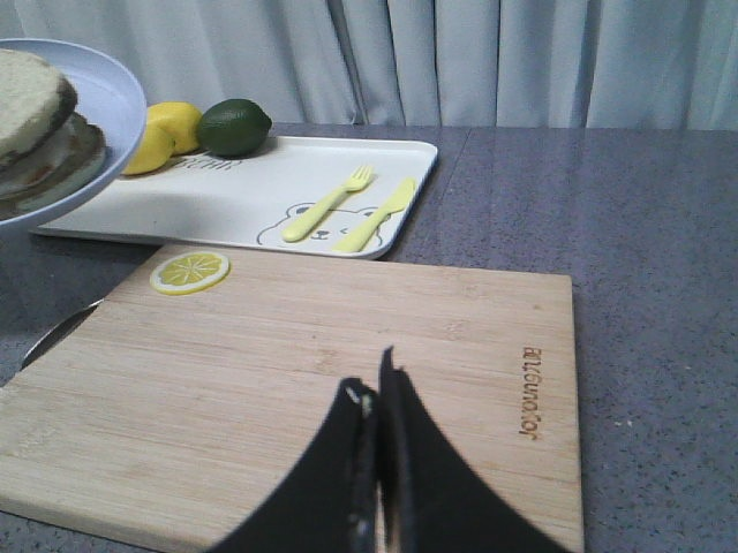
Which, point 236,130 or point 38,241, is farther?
point 236,130

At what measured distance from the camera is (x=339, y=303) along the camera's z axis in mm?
393

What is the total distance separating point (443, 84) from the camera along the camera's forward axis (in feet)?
2.388

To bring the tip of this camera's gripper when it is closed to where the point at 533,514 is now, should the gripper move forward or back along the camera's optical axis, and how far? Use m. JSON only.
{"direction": "forward", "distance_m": 0.131}

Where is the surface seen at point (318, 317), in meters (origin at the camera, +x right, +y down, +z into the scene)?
(-0.031, 0.036, 0.381)

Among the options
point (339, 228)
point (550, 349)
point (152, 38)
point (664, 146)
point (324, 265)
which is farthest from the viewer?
point (152, 38)

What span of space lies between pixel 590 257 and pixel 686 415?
0.552 feet

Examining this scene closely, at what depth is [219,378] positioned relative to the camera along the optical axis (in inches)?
13.25

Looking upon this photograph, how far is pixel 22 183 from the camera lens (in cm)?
37.6

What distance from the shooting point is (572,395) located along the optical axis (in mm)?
304

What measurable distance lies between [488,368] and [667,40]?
516 mm

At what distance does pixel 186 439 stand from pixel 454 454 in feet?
0.817

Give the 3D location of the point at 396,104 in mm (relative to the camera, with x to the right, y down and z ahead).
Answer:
(41, -213, 760)

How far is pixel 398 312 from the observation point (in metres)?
0.379

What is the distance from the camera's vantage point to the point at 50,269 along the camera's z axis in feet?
1.626

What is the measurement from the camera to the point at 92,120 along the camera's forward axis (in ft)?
1.472

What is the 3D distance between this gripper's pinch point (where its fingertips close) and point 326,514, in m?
0.048

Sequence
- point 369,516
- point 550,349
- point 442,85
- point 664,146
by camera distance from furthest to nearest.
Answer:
point 442,85
point 664,146
point 550,349
point 369,516

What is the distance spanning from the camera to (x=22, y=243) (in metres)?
0.540

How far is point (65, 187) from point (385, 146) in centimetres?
37.6

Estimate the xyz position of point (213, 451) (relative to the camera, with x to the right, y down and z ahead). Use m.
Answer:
(-0.077, 0.096, 0.291)

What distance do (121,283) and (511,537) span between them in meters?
0.423

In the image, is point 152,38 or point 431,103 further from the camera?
point 152,38

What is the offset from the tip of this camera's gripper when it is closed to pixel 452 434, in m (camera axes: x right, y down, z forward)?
(0.041, 0.055, 0.171)

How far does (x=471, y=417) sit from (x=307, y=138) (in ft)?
1.606

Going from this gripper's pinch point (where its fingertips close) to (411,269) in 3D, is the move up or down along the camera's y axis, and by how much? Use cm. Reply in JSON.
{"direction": "up", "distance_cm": 2.8}

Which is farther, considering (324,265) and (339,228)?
(339,228)
